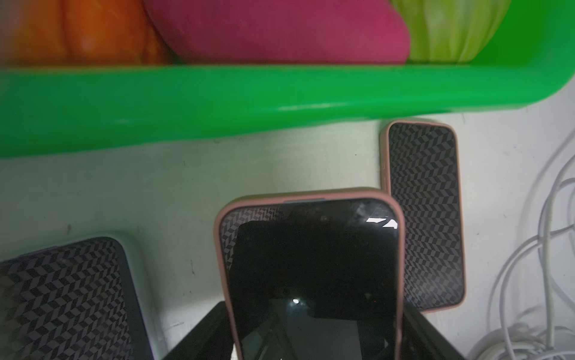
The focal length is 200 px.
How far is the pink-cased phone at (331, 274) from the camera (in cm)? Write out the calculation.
Real span ≈ 6.9 cm
Opposite edges: (220, 274), (404, 274)
Span in the image = 404 − 220 = 184 px
Distance = focal length × real span / span in the image = 200 × 6.9 / 184 = 7.5 cm
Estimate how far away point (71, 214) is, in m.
0.118
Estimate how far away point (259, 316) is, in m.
0.078
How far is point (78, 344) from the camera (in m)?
0.106
